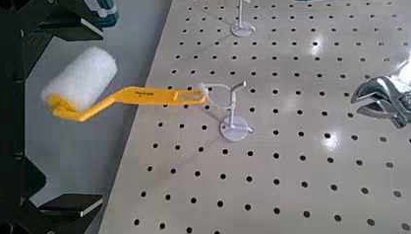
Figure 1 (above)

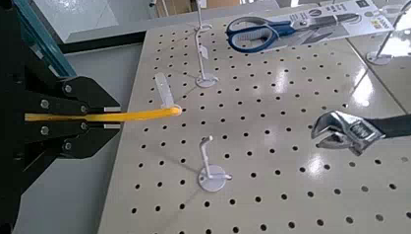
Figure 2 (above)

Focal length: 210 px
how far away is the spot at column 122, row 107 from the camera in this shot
39.7 cm
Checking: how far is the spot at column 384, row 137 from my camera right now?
17.5 cm
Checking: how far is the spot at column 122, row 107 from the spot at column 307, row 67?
33.4 cm
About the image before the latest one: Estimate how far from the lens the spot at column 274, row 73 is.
29.3 cm
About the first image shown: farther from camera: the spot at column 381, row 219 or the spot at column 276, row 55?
the spot at column 276, row 55
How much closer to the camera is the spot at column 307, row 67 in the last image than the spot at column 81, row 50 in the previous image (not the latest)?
5.4 cm
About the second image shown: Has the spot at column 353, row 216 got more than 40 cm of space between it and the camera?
no
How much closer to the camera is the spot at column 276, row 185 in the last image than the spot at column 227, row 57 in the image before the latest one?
7.2 cm
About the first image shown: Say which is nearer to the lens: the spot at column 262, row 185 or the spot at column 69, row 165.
the spot at column 262, row 185
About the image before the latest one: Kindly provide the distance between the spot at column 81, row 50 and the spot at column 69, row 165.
23.1 cm
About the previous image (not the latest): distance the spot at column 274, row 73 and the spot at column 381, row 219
19.7 cm
